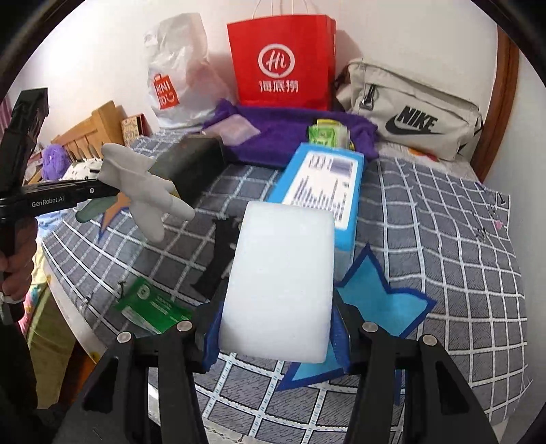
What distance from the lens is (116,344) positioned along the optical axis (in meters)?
0.054

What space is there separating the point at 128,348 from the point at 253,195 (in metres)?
0.255

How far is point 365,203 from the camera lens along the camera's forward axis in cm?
26.8

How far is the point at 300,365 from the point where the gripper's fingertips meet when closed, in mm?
82

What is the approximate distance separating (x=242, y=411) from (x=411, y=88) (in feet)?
1.869

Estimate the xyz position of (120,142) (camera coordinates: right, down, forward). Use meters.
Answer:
(-0.760, -0.437, 0.739)

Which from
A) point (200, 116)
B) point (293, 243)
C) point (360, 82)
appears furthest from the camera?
point (200, 116)

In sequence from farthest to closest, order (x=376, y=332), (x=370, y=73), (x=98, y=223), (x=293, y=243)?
(x=370, y=73) → (x=98, y=223) → (x=293, y=243) → (x=376, y=332)

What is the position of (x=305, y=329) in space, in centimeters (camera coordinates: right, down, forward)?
(1.3, 4.4, 8.9)

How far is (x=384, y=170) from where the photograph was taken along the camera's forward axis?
31.3 cm

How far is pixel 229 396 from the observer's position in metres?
0.136

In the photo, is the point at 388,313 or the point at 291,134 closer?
the point at 388,313

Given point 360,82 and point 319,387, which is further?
point 360,82

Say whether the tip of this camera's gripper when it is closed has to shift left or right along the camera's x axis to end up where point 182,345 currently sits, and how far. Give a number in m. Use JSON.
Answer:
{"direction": "left", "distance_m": 0.036}

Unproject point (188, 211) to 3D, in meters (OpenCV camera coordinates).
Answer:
(-0.092, -0.022, 0.204)

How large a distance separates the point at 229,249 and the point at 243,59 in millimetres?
443

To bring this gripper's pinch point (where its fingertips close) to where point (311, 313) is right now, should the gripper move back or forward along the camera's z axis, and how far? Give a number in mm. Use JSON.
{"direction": "back", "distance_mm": 37}

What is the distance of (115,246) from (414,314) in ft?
1.271

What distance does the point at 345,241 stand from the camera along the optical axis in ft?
0.550

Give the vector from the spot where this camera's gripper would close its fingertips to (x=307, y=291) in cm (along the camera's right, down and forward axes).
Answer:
(1.3, -0.9, -3.3)

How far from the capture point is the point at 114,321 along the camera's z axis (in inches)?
6.87

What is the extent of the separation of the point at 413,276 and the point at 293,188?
0.517 ft

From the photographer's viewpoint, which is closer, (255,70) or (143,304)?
(143,304)

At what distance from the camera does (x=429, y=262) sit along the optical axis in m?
0.192

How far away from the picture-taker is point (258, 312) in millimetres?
92

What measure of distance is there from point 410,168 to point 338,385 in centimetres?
36.7

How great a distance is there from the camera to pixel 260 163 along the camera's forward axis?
0.320 m
